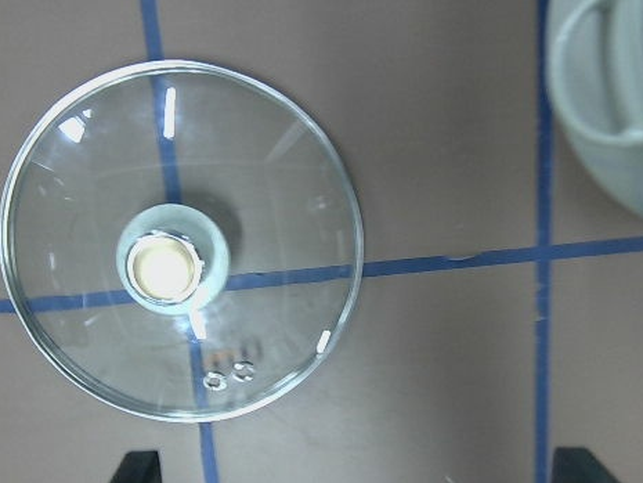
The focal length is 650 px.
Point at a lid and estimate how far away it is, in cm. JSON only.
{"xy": [181, 223], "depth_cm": 38.7}
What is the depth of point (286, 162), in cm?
41.8
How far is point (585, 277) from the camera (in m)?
0.434
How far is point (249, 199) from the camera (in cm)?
42.5
